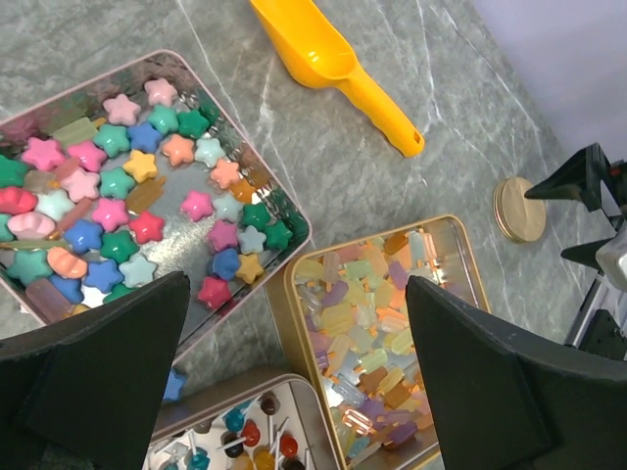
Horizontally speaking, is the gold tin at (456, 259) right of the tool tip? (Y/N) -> Y.
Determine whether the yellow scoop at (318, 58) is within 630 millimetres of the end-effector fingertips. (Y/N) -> Y.
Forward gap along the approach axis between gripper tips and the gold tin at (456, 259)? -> Approx. 14.3 centimetres.
